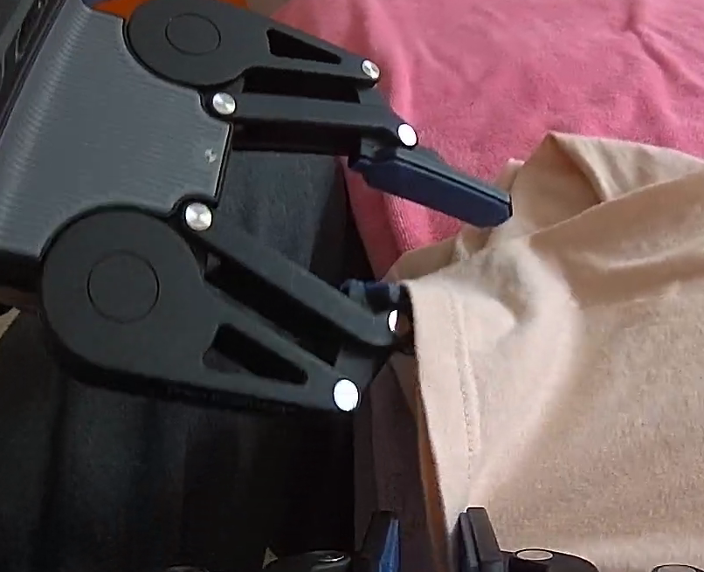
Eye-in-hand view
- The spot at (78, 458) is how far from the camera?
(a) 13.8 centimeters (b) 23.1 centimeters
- b
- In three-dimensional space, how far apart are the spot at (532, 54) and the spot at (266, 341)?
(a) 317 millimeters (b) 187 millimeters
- a
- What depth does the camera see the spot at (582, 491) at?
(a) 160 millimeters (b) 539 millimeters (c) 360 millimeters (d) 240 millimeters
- a
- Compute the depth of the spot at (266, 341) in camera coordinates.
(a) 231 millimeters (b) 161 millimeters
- b
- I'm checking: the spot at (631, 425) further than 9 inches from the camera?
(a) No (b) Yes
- a
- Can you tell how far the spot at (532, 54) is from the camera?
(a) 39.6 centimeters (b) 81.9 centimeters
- a
